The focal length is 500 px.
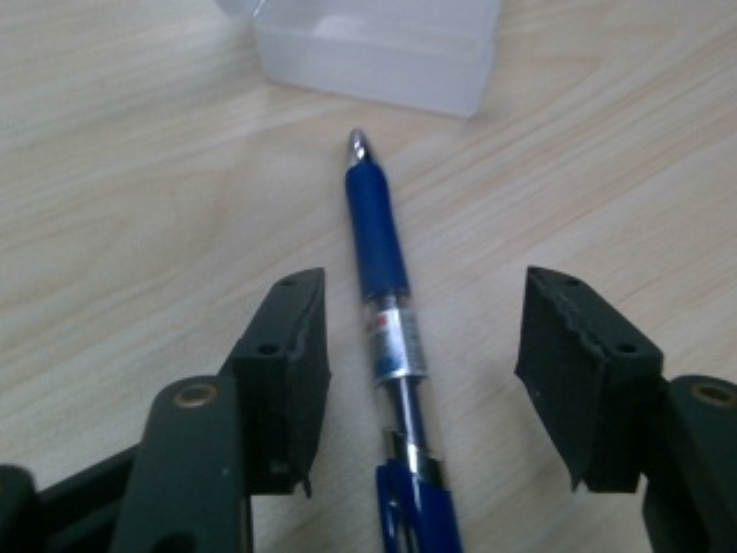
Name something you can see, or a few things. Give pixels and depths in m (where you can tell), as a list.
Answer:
- clear plastic box (381, 44)
- blue pen (385, 286): 0.118 m

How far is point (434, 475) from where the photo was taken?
0.102m

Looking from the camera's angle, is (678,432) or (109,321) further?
(109,321)

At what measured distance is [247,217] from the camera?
0.448 feet

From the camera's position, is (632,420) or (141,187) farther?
(141,187)

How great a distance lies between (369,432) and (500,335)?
0.131 feet

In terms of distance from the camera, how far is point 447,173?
0.147 meters

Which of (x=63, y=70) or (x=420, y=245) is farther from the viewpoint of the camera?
(x=63, y=70)

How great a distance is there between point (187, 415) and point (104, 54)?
0.502 feet

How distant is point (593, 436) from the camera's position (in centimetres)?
7.1

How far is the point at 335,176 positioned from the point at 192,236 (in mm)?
43

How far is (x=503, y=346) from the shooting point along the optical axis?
12.1 cm

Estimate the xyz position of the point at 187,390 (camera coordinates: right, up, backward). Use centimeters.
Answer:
(-2.4, -1.5, -6.8)

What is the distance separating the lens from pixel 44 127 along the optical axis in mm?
150

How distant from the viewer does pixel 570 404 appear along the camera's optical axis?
78 millimetres

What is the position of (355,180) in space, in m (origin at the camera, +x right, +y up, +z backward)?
(-0.003, 0.026, -0.136)

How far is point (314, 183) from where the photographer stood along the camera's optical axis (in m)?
0.143
